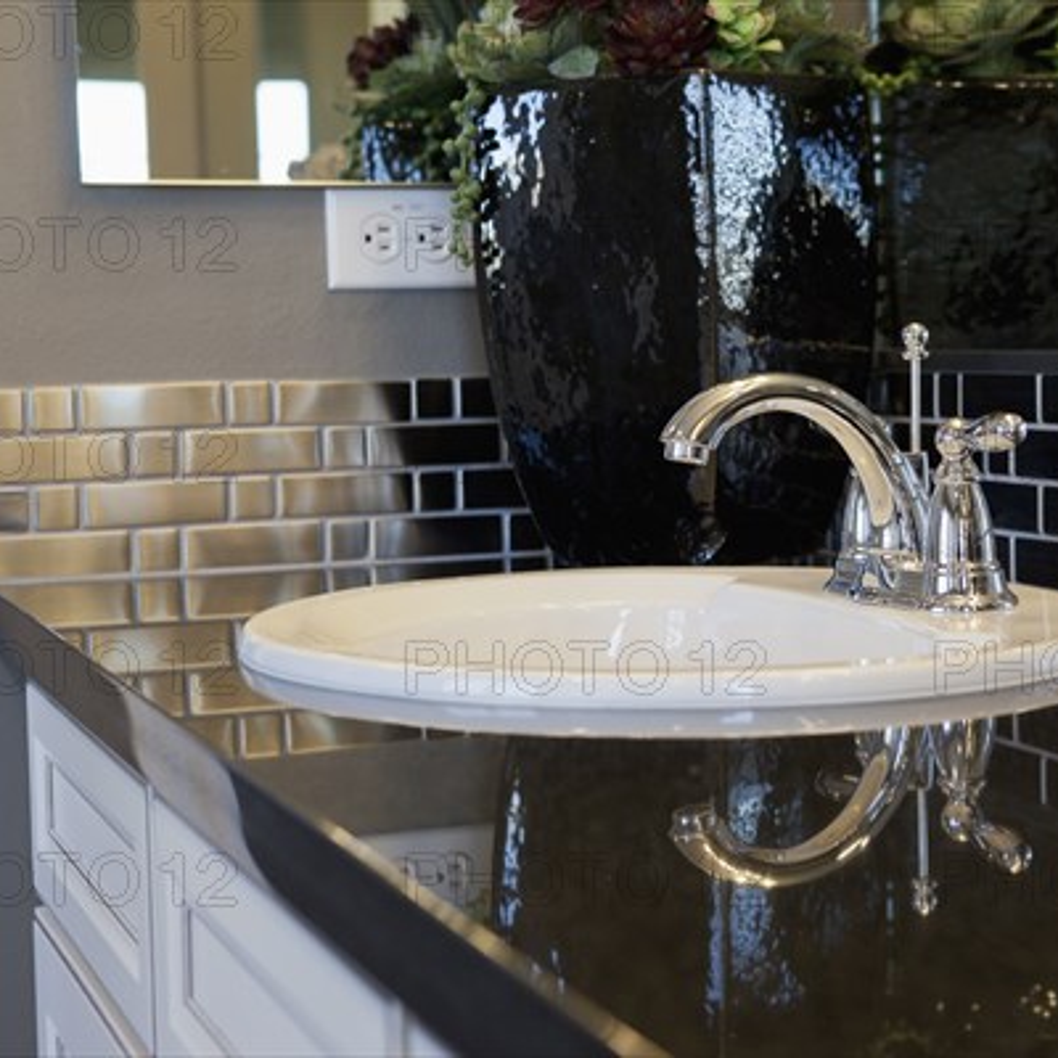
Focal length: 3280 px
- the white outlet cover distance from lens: 2.35 m.
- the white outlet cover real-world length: 0.11 m.
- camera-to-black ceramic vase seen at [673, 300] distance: 2.15 m.
